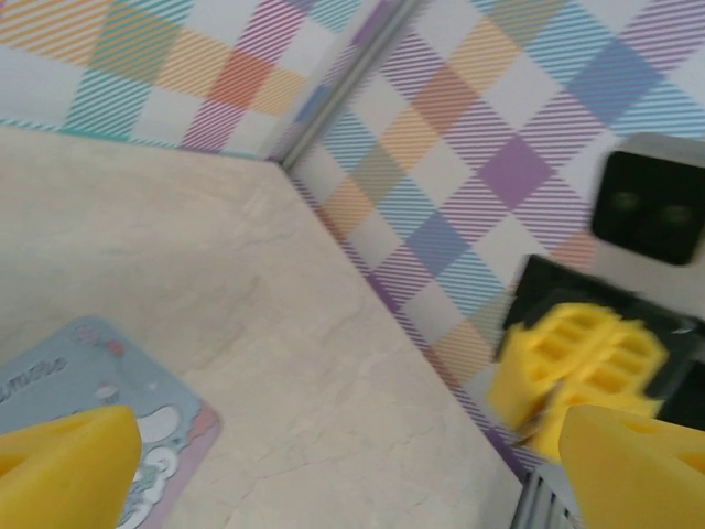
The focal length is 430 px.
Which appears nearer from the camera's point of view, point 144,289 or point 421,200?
point 144,289

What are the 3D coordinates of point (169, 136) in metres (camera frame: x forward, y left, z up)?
(0.657, 0.270, 0.198)

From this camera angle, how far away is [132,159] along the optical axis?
1.868 feet

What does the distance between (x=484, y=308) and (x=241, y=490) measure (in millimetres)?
508

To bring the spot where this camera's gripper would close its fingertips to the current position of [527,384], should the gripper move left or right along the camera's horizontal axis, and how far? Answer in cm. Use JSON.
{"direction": "right", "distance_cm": 5.9}

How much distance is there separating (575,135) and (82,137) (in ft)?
2.234

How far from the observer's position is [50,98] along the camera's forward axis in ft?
1.631

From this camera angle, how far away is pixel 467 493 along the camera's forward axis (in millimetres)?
564

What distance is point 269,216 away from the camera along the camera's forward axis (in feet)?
2.302

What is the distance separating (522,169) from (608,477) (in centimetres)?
67.6

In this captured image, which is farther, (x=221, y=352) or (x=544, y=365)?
(x=221, y=352)

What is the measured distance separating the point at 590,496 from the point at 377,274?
2.471 feet

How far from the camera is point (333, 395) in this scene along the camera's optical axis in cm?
52.6

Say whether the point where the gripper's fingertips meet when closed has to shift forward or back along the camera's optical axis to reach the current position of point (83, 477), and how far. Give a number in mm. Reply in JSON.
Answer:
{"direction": "back", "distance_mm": 18}

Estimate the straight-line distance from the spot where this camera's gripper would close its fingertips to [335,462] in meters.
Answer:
0.405

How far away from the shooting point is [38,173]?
45.4 cm

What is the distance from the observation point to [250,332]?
19.86 inches

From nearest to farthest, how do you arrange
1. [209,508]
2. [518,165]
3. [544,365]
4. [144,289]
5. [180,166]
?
1. [544,365]
2. [209,508]
3. [144,289]
4. [180,166]
5. [518,165]

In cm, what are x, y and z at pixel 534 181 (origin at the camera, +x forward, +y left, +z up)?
(67.6, -29.6, 13.3)

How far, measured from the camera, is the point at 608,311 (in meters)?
0.170

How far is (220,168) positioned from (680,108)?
0.666 metres

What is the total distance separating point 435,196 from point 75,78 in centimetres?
54.9

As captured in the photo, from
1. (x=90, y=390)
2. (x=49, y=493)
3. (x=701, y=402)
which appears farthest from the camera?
(x=90, y=390)

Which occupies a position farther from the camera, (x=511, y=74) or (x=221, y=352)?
(x=511, y=74)

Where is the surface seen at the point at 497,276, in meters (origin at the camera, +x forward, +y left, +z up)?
(0.721, -0.252, -0.017)

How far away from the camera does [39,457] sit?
0.067m

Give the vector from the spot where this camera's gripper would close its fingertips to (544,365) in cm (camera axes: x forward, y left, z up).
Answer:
(5.5, -6.7, 0.1)
